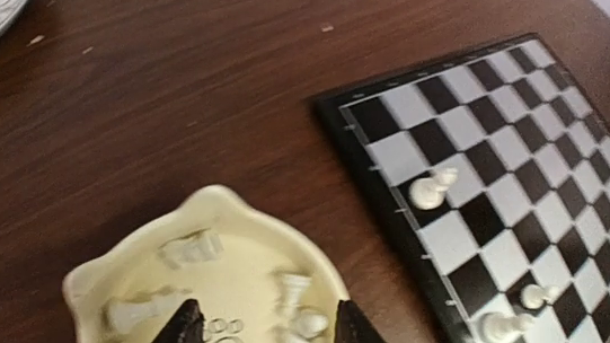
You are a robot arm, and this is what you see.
Compute the x-y correction (end-effector frame, no approach) needed to point the gripper at the pawn at (535, 296). In centimeters, please. Answer in a sentence. The sideways and vertical offset from the gripper's axis to the pawn at (535, 296) is 16.6 centimetres right and 8.6 centimetres down.
How far are you from the board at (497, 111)? Measure from the fingertips. In centimeters, please. Answer in a sentence. The board sits 25.8 centimetres from the gripper's fingertips.
remaining fingertip advance to the pawn at (535, 296)? In centimeters, please. Answer in a sentence. The approach depth from the fingertips to the pawn at (535, 296) is about 5.7 centimetres.
